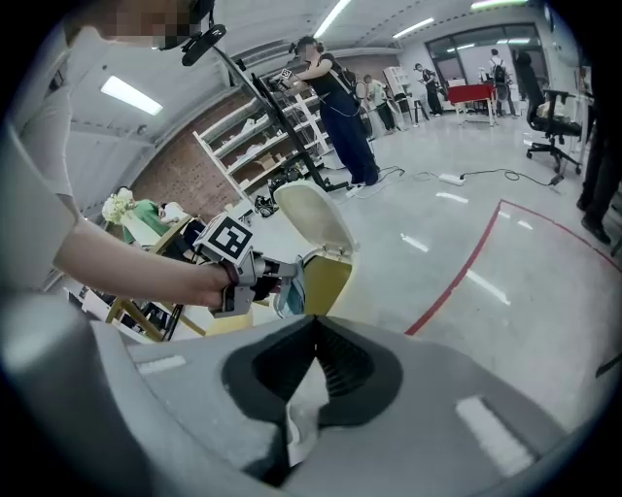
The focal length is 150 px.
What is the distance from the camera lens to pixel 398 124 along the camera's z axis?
299.9 cm

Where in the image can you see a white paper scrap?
[300, 413]

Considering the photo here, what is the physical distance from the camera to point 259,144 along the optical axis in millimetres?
2468

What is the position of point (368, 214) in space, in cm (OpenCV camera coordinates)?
(43.0, -24.4, 113.4)

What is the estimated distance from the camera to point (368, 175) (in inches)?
55.71

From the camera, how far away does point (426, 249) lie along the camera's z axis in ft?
2.237

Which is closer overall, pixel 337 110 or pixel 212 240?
pixel 212 240

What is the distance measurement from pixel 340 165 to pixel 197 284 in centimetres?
262.1

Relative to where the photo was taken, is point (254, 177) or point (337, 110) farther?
point (254, 177)

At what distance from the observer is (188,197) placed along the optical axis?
2603 millimetres

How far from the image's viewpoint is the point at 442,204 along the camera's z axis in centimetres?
81.1

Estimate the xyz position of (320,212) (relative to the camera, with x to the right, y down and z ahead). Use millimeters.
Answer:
(10, -67, 302)

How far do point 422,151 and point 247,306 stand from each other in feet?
7.778

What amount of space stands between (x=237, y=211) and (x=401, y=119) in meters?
5.009

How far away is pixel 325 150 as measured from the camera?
2.802 m

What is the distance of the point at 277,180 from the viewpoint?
2.467 m

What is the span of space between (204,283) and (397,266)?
799 mm

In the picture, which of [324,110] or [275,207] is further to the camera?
[275,207]
